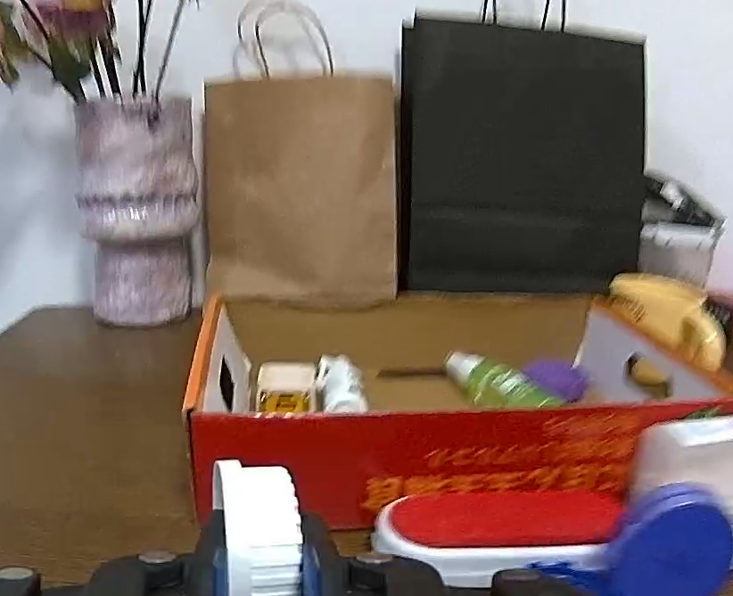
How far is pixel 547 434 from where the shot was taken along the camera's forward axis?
1.088 ft

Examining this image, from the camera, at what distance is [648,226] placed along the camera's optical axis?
0.67 metres

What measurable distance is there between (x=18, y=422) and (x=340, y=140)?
419 mm

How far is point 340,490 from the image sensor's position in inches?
12.63

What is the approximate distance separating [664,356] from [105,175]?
52.3 cm

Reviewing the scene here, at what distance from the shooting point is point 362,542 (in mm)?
320

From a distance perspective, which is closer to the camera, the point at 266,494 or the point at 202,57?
the point at 266,494

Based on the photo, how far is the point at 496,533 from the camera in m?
0.29

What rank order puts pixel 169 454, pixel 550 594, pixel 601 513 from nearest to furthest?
pixel 550 594
pixel 601 513
pixel 169 454

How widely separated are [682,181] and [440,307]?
1.471 ft

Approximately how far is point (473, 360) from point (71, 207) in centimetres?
51.3

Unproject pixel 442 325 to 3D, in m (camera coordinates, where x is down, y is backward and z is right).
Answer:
(0.022, -0.548, 0.063)

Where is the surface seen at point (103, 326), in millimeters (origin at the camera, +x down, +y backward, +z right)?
(27, -655, -272)

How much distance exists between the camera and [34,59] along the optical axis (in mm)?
569

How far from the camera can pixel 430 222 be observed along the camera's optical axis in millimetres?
659

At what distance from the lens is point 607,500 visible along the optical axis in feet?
1.05

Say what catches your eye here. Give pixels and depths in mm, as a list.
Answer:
- white ribbed cap (259, 526): 127 mm

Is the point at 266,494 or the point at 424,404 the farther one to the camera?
the point at 424,404
